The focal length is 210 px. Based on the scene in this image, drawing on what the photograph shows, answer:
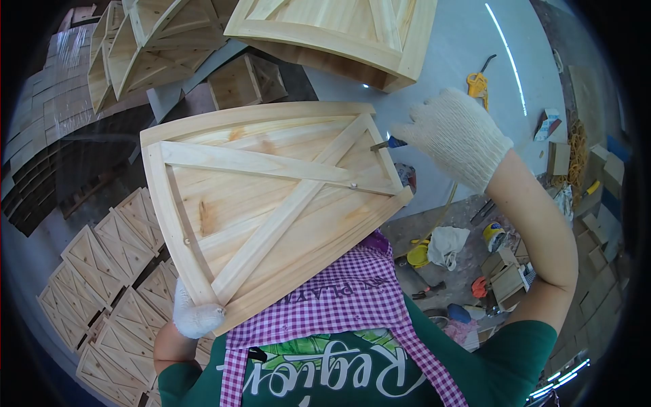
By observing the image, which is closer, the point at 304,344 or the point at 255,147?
the point at 304,344

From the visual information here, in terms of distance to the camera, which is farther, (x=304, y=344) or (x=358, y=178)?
(x=358, y=178)

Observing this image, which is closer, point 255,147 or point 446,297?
point 255,147

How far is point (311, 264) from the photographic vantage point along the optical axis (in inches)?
9.45

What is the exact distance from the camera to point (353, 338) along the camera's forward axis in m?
0.178

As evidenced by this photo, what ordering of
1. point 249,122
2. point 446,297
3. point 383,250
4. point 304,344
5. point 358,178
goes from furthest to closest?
point 446,297
point 383,250
point 358,178
point 249,122
point 304,344

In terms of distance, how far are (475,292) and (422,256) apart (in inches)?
12.86

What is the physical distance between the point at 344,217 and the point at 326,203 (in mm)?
34

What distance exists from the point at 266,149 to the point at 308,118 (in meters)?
0.086

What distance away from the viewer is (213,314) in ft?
0.509

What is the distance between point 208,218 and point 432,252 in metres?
0.599

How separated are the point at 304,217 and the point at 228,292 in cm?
12.8

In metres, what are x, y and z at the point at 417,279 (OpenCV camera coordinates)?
(0.336, 0.243, 0.629)

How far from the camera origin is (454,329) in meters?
0.663

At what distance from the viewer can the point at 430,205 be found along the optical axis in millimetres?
493

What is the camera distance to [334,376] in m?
0.147

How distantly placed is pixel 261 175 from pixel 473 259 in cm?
71.3

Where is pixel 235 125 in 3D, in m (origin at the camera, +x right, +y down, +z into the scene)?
(-0.103, -0.101, 0.226)

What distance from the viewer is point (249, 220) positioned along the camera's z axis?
0.218m

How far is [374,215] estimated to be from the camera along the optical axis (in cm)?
30.5

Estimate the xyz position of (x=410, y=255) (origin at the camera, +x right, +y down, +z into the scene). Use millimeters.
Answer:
(283, 148, 595)

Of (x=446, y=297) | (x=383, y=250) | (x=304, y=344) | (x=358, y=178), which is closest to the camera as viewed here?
(x=304, y=344)

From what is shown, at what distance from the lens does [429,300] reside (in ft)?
2.322
